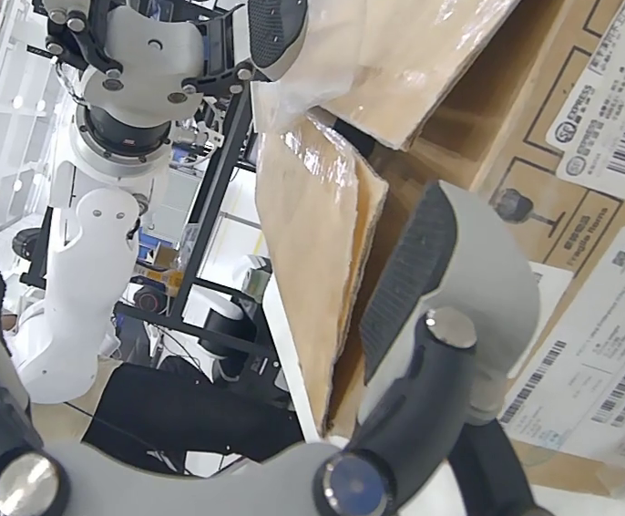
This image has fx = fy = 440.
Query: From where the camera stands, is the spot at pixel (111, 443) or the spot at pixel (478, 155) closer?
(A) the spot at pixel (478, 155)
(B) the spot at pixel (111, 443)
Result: (A)
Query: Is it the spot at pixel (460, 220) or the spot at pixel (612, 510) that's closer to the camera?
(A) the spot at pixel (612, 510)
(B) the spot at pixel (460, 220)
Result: (B)
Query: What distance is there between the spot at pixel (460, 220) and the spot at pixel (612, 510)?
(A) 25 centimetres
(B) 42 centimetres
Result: (A)
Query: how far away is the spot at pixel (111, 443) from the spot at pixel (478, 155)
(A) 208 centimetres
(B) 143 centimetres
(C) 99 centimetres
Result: (C)
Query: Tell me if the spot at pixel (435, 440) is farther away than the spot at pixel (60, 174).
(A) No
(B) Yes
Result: (A)
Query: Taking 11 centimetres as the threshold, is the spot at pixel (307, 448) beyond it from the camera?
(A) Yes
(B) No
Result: (B)
